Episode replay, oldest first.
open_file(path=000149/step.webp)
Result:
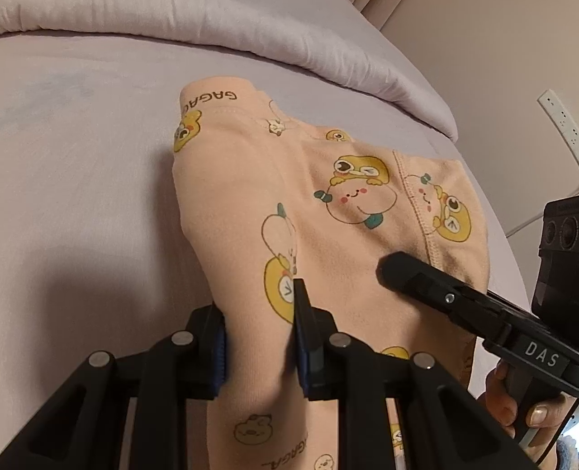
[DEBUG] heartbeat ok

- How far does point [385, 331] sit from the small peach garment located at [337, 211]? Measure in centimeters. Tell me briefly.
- 7.5 centimeters or so.
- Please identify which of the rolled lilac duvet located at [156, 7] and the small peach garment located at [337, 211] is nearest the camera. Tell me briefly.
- Pretty sure it's the small peach garment.
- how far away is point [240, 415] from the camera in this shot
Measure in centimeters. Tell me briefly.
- 7.9 centimeters.
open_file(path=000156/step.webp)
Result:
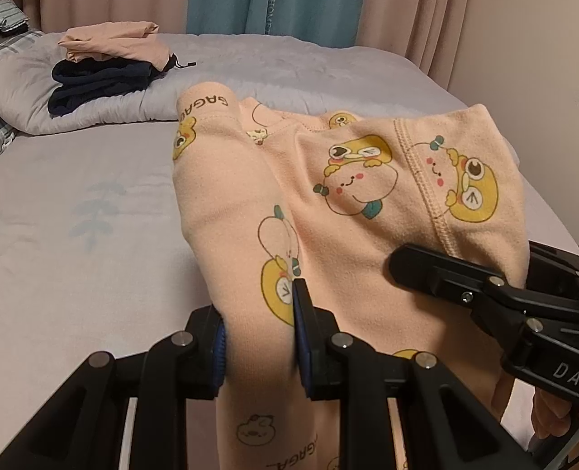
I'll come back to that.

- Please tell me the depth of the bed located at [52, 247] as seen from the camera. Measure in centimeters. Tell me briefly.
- 25.6 centimeters or so.
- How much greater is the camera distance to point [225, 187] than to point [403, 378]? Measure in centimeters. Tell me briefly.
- I'd say 3.5 centimeters.
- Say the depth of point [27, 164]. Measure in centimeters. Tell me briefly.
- Somewhere near 33.7 centimeters.
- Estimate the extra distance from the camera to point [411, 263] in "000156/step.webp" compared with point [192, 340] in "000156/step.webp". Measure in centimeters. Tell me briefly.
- Estimated 6.3 centimeters.
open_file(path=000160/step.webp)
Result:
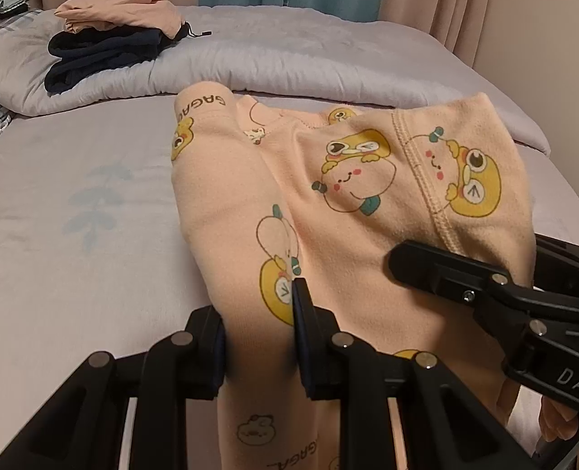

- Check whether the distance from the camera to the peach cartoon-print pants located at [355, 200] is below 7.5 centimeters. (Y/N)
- N
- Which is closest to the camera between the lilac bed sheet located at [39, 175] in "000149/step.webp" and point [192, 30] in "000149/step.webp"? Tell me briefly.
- The lilac bed sheet located at [39, 175] in "000149/step.webp" is closest.
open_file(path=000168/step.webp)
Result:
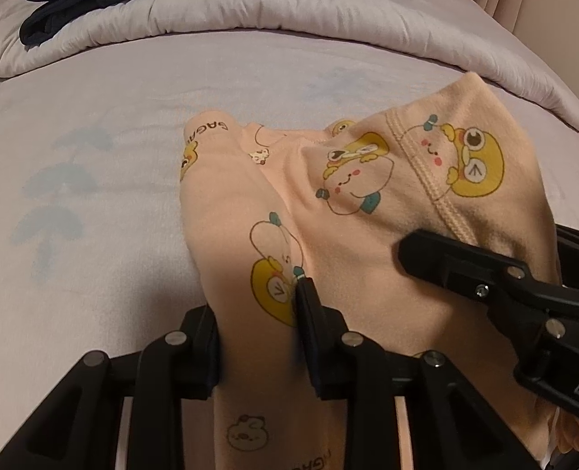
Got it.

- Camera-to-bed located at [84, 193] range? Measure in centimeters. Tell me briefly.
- Roughly 14.5 centimeters.
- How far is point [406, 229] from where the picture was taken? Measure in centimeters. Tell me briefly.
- Somewhere near 10.1 centimeters.
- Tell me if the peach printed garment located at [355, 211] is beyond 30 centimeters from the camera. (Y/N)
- N
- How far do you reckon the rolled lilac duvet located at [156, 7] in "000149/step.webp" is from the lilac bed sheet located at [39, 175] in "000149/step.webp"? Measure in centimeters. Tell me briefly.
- About 25.3 centimeters apart.
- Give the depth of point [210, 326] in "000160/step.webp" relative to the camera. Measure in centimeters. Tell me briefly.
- About 8.2 centimeters.
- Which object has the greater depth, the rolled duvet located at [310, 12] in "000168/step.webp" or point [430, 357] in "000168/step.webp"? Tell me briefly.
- It's the rolled duvet located at [310, 12] in "000168/step.webp".
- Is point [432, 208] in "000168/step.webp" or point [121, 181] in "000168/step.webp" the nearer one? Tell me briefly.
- Going with point [432, 208] in "000168/step.webp".
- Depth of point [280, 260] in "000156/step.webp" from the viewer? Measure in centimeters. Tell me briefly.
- Depth: 10.5 centimeters.
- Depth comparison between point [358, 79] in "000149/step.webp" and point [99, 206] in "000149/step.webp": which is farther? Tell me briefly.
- Point [358, 79] in "000149/step.webp".
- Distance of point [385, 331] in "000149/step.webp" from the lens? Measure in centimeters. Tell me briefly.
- I'd estimate 14.6 centimeters.
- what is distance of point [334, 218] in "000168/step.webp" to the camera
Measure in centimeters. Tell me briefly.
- 11.8 centimeters, roughly.
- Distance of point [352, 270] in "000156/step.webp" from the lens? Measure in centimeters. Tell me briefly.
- Approximately 14.8 centimeters.
